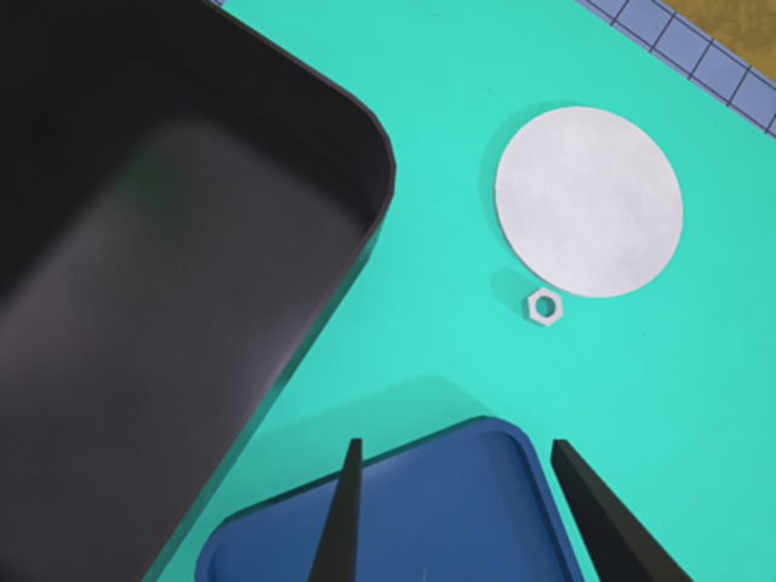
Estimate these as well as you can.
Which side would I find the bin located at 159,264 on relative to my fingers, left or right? left
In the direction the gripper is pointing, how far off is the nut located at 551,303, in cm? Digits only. 8.9
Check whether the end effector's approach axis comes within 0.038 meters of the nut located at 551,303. No.
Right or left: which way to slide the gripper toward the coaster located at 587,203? right
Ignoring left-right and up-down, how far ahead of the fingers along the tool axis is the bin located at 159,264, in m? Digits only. 0.079
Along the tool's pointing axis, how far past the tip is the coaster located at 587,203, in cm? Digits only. 11.7
